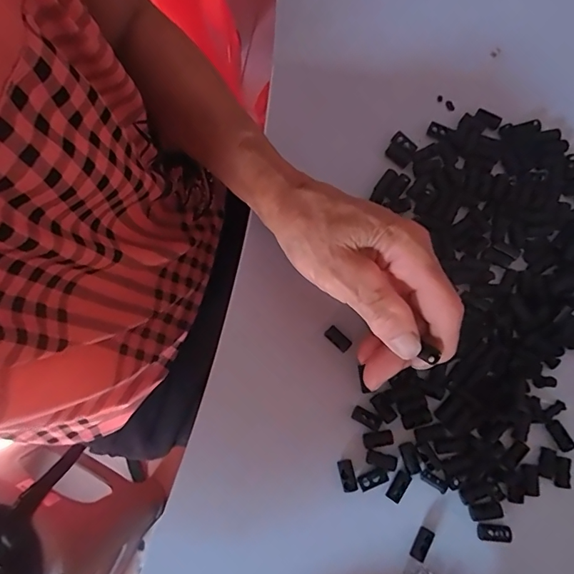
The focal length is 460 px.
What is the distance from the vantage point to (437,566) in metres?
0.268

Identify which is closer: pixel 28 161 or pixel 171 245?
pixel 28 161

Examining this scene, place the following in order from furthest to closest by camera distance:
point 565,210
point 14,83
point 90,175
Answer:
point 565,210 > point 90,175 > point 14,83

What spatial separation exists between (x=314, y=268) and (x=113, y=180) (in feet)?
0.428

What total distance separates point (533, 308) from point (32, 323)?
0.303 meters

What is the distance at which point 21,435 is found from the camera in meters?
0.392

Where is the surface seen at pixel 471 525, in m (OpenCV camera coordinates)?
(0.111, 0.143, 0.273)

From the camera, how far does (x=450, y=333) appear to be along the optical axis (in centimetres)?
23.5

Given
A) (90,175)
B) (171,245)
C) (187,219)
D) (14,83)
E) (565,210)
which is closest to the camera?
(14,83)

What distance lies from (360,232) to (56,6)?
0.599ft

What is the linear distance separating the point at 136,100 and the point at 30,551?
25.52 inches

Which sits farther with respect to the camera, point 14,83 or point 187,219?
point 187,219

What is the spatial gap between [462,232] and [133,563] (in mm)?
943

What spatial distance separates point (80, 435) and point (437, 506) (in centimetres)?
31.5

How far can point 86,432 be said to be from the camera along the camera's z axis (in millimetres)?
420

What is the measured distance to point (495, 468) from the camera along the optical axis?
280 millimetres

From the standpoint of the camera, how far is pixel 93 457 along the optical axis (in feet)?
2.985

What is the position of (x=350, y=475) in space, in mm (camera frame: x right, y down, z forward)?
(39, 116, 279)

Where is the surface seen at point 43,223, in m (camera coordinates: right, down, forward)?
(-0.126, -0.033, 0.237)

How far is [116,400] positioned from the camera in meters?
0.388

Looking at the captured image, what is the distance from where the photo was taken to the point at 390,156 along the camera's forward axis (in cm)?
32.3

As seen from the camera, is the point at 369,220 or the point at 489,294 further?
the point at 489,294

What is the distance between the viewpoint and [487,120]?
32.7 cm
